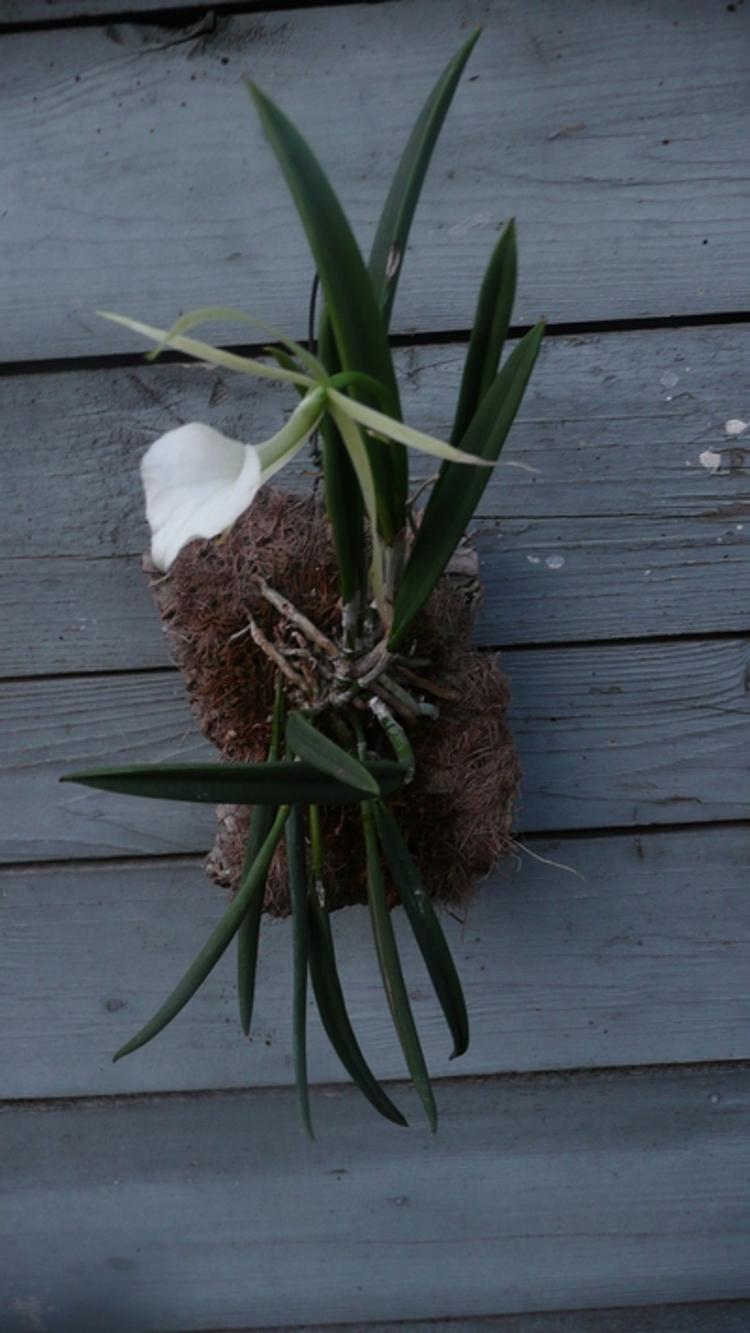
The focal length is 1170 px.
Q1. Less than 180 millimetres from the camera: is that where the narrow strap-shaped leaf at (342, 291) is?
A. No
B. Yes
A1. A. No

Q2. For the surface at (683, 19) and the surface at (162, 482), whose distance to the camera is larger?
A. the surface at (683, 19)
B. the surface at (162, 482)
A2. A. the surface at (683, 19)

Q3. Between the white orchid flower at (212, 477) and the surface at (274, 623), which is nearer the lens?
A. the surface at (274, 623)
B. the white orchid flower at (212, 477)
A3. B. the white orchid flower at (212, 477)

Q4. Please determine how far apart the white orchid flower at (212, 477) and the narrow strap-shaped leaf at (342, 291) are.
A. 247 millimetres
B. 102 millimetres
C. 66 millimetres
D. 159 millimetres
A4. B. 102 millimetres

